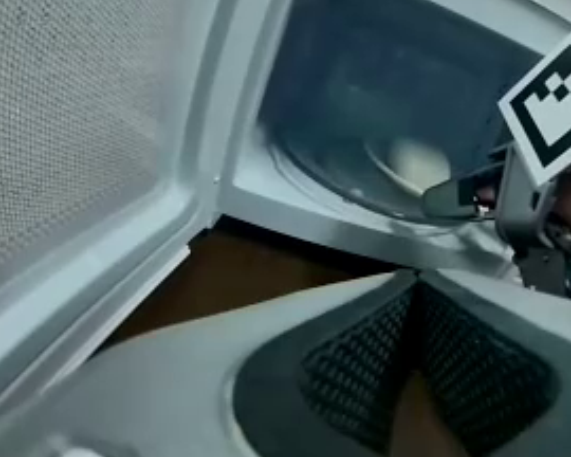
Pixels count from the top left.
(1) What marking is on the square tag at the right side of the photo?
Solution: The tag has a black and white blocky pattern, like a printed marker code.
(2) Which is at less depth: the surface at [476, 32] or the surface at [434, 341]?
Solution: surface at [434, 341]
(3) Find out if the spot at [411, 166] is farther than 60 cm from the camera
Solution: No.
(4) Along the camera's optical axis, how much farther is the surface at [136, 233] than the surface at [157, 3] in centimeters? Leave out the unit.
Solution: 6.3
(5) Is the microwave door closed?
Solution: No, it's open.
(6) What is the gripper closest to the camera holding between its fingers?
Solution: Nothing can be seen between the fingers of the gripper closest to the camera.
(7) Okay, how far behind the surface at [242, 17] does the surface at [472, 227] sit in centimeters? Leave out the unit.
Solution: 13.1
